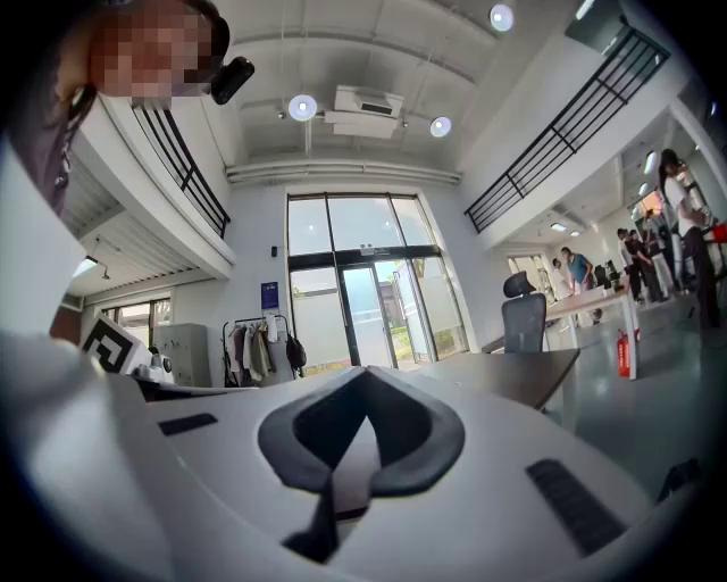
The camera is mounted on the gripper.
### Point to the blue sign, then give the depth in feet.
(272, 296), 8.7 feet

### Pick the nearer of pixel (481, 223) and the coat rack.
The coat rack

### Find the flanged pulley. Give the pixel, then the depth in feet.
The camera can't see the flanged pulley from here.

